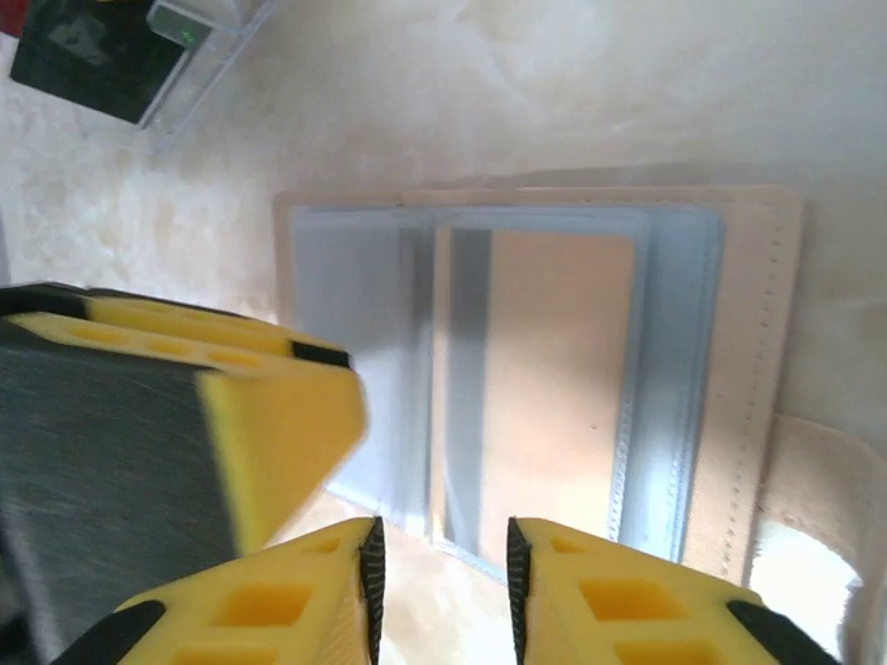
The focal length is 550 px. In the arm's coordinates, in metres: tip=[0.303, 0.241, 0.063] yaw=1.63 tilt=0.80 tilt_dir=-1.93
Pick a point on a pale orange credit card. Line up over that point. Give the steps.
Pale orange credit card: pixel (555, 376)
Going straight down, the gripper lands at: (593, 460)
Error right in the picture ≈ -0.011 m
Error up in the picture ≈ 0.020 m
Picture right, in the arm's axes = (cos(yaw), sin(yaw)) = (cos(1.63), sin(1.63)) = (-0.059, 0.998)
Picture up, in the arm's axes = (-sin(yaw), cos(yaw)) = (-0.998, -0.059)
Move = error right × picture right + error up × picture up = -0.011 × (-0.059, 0.998) + 0.020 × (-0.998, -0.059) = (-0.019, -0.012) m
New position = tip + move = (0.303, 0.241) + (-0.019, -0.012) = (0.284, 0.229) m
Distance to move = √((-0.019)² + (-0.012)²) = 0.022 m
Already lined up (within 0.02 m)? 0.022 ≥ 0.02, so no
